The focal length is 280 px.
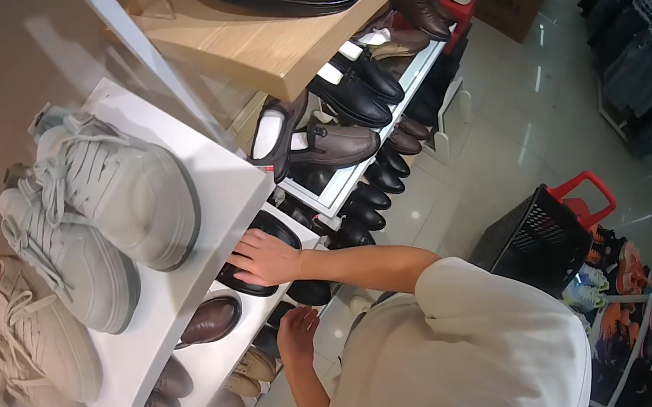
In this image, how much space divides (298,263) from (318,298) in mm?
565

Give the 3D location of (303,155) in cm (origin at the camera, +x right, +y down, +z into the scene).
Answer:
(-5.0, -10.6, 61.4)

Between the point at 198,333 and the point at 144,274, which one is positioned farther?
the point at 198,333

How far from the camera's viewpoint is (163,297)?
0.728ft

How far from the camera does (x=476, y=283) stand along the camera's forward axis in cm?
26.3

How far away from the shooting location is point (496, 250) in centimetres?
101.7

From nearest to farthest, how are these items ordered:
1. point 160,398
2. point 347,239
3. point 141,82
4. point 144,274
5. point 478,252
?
point 144,274 < point 141,82 < point 160,398 < point 347,239 < point 478,252

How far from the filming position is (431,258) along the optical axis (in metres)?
0.387

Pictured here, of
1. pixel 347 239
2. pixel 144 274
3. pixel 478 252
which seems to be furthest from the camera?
pixel 478 252

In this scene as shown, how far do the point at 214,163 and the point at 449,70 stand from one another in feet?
4.223

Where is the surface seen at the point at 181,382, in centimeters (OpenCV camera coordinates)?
(-37.0, 45.4, 53.3)

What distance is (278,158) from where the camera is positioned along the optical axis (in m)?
0.527

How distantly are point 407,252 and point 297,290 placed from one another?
0.618 metres

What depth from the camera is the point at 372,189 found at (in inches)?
45.32

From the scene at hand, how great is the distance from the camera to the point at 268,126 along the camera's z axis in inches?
20.99

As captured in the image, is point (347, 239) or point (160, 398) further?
point (347, 239)

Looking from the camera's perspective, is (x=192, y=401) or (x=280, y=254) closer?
(x=280, y=254)

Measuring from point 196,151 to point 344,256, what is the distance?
0.303m

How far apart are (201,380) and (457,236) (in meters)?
1.359

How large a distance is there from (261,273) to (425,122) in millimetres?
1086

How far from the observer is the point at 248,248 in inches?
18.27

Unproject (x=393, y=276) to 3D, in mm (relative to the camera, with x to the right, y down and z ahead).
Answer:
(98, 104, 386)

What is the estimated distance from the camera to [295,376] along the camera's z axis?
17.05 inches
